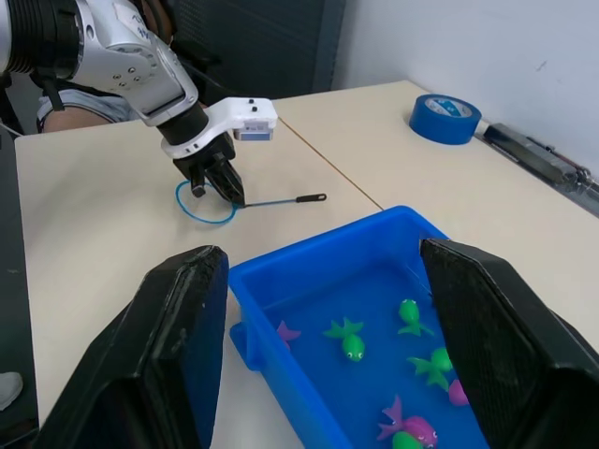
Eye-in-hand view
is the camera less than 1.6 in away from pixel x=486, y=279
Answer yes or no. No.
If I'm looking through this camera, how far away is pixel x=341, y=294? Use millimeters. Around 356 mm.
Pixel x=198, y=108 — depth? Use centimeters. Around 35.6 cm.
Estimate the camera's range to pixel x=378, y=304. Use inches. Around 13.7 in.
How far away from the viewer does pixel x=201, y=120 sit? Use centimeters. Around 36.0 cm.
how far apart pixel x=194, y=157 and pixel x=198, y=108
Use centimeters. Around 4.9 cm.
